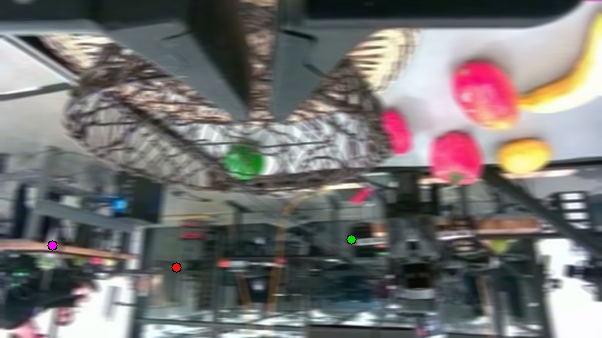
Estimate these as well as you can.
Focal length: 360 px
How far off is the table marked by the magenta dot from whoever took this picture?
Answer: 274.6 cm, roughly.
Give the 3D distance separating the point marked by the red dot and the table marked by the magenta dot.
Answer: Looks like 260.4 cm.
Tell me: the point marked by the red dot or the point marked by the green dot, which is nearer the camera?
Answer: Closer: the point marked by the green dot
